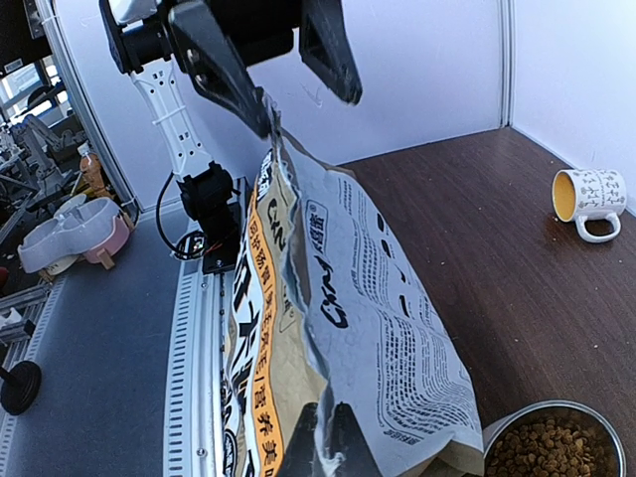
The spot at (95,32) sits 50.1 centimeters from the camera.
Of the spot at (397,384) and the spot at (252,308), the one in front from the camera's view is the spot at (397,384).
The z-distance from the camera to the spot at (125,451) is 31.5 centimeters.
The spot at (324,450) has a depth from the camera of 6.7 centimeters.
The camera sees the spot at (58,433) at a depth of 33.1 centimeters.
